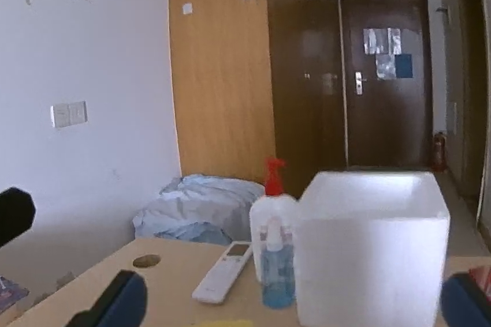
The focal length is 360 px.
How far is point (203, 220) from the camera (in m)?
1.439
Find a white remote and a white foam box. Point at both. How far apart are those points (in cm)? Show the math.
White remote: at (220, 278), depth ≈ 52.5 cm
White foam box: at (371, 233), depth ≈ 35.8 cm
Difference across the image ≈ 21.8 cm
Depth difference = 52.5 - 35.8 = 16.7 cm
Total distance = sqrt(difference across the image^2 + depth difference^2) = sqrt(21.8^2 + 16.7^2) = 27.5 cm
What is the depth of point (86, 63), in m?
1.236
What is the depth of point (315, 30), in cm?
258.5
